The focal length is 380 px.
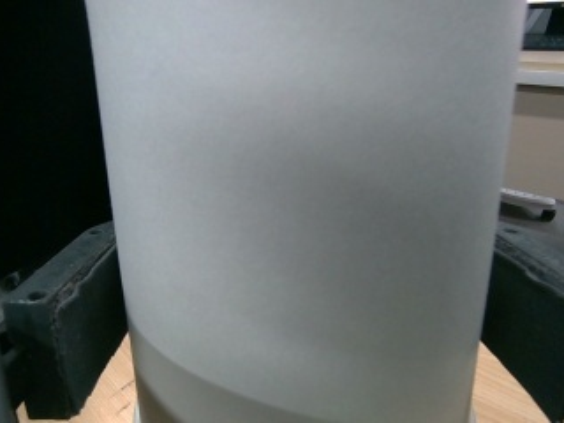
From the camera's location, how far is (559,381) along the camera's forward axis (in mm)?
69

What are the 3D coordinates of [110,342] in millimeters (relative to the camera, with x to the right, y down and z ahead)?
(-37, 28, 79)

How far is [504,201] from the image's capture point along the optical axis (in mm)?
1783

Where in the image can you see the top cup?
(305, 192)

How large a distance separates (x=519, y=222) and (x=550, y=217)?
6.05 inches

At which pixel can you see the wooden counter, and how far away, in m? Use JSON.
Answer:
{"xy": [508, 388], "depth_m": 0.381}

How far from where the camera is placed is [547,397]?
0.072 m

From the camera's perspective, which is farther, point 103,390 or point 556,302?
point 103,390

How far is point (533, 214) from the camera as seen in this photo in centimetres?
176.3

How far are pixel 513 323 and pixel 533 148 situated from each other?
1397mm

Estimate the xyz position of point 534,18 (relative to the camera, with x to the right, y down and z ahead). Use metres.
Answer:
(1.078, -0.825, 1.682)

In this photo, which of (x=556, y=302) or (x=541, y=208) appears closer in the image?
(x=556, y=302)

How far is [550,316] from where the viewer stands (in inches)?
2.72

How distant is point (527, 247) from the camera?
80 millimetres

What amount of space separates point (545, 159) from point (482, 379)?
1096 millimetres

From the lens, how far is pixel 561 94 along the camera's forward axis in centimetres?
113.0

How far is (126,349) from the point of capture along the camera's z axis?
0.433 metres

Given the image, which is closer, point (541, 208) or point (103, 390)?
point (103, 390)
